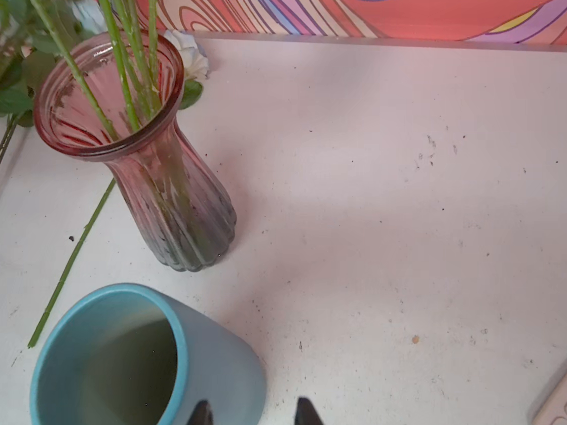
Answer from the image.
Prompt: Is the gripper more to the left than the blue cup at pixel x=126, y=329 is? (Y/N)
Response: N

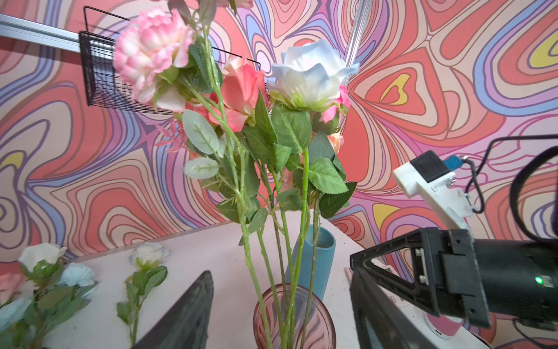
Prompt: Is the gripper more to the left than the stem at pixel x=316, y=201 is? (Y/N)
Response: Y

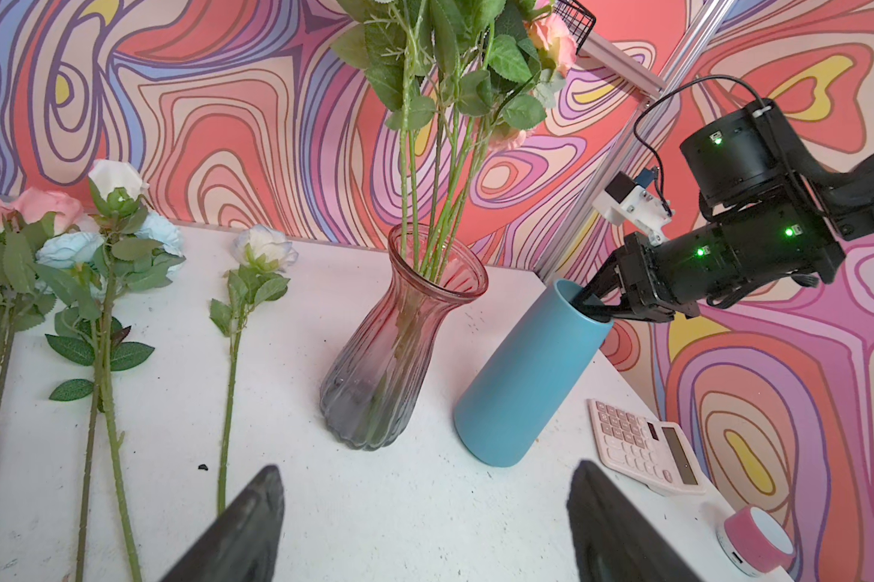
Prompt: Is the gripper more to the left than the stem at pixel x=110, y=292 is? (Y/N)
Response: N

